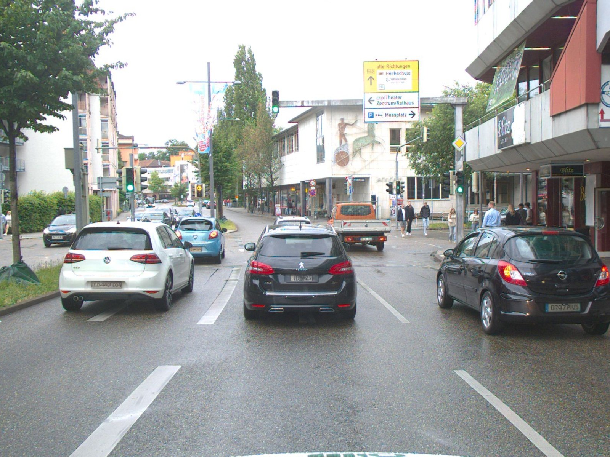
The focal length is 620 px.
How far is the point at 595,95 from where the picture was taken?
12754 millimetres

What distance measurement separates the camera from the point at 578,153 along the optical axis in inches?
607

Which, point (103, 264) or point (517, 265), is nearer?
point (517, 265)

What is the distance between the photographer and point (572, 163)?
18.1m

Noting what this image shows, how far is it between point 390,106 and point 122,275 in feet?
49.5

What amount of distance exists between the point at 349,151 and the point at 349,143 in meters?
0.68

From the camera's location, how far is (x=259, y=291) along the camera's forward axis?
882 cm

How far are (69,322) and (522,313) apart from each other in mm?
6624

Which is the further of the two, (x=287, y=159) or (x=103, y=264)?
(x=287, y=159)

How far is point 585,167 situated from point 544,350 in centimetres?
1550

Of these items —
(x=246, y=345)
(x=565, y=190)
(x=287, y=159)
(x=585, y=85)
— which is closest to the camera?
(x=246, y=345)

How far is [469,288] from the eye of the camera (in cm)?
940

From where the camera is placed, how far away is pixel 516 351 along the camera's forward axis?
723 centimetres

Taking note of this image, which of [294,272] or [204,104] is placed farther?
[204,104]

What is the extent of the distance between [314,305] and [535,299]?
9.83ft

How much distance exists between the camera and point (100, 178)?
6754cm

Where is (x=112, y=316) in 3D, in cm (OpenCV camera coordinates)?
(-308, 135, 999)

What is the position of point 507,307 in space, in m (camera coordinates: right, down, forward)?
(2.64, 0.99, 7.96)

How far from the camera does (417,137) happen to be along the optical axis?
42568 millimetres

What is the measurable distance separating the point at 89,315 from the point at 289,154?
6724cm

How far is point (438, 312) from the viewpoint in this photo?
10500 millimetres

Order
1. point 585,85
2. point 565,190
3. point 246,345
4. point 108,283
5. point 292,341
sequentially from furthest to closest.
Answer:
point 565,190, point 585,85, point 108,283, point 292,341, point 246,345

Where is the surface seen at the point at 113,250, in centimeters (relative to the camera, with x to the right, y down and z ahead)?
(-307, 34, 999)
